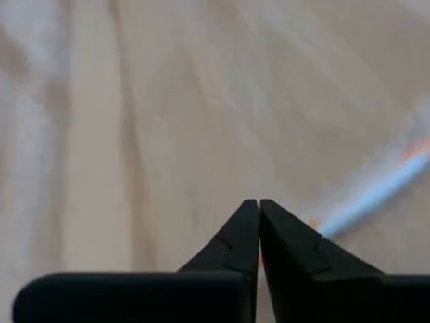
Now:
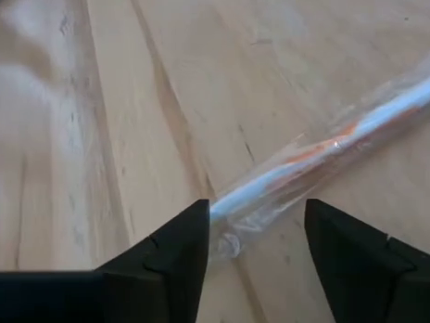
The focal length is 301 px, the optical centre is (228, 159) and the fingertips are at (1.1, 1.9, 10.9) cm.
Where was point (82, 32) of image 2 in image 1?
[62, 51]
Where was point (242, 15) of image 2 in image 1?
[214, 80]
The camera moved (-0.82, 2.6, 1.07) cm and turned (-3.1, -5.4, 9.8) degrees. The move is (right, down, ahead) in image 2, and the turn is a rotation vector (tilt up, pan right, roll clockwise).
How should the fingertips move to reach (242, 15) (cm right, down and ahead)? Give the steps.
Match in image 1: (214, 80)
Lens distortion: small
Corrected for the turn = (214, 80) rotated by (3.1, 5.4, -9.8) degrees = (227, 64)
Parallax in y = 64 - 15 = 49 px
Pixels from centre = 64 - 159 = -95 px
Depth = (focal length * move down - pixels from centre * move ahead) / parallax = (301 * 2.6 - (-95) * 1.07) / 49 = (782.6 - (-101.65)) / 49 = 884.25 / 49 = 18.0 cm
Right of the camera = (x - centre x) * depth / focal length = (242 - 228) * 18.0 / 301 = 0.8 cm
Down from the camera = (y - centre y) * depth / focal length = (15 - 159) * 18.0 / 301 = -8.6 cm
From the fingertips = (right, down, depth) - fingertips = (0.8, -8.6, 18.0) - (1.1, 1.9, 10.9) = (-0.3, -10.5, 7.1) cm
Between the fingers? no
